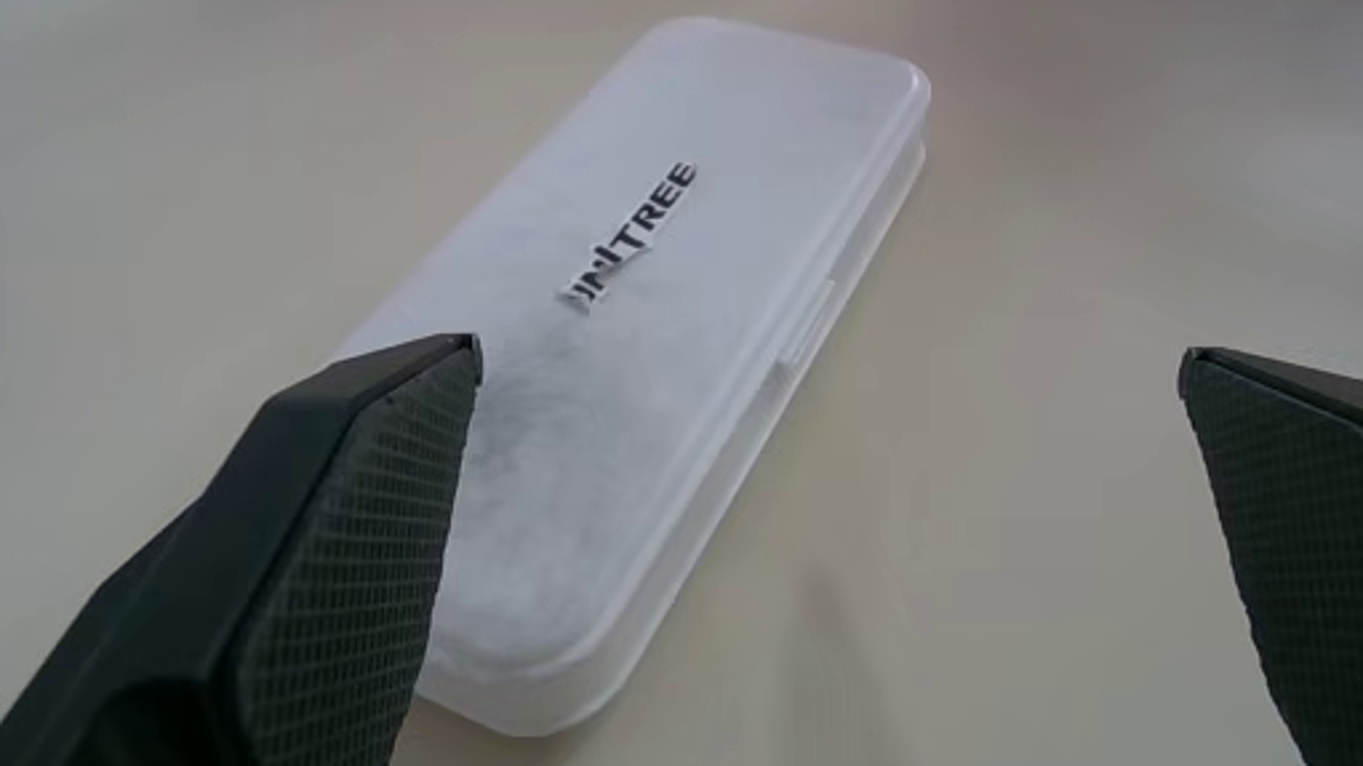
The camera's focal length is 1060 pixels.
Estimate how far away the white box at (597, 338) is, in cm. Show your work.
True span ≈ 7.3 cm
Edge pixels: (440, 248), (765, 436)
Span in the image = sqrt((765 - 440)^2 + (436 - 248)^2) = 375 px
Distance from the camera = focal length * true span / span in the image = 1060 * 7.3 / 375 = 20.6 cm
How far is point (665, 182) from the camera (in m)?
0.214
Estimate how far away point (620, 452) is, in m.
0.165
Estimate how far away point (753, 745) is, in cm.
15.7
